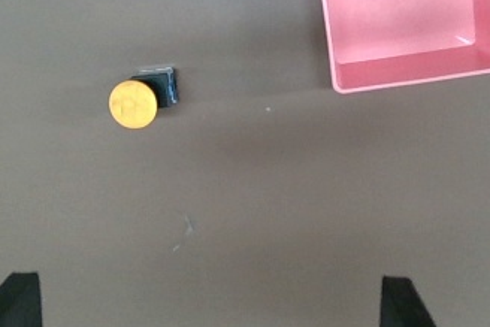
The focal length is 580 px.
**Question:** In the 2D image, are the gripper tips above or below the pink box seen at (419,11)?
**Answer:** Below

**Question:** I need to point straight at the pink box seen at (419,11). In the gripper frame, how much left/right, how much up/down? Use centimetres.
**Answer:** Right: 15.9 centimetres / up: 8.1 centimetres

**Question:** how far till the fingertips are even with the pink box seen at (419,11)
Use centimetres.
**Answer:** 35.7 centimetres

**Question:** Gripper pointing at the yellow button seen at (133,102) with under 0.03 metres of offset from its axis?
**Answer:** No

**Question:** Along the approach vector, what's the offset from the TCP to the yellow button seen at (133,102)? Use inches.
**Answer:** 11.6 inches

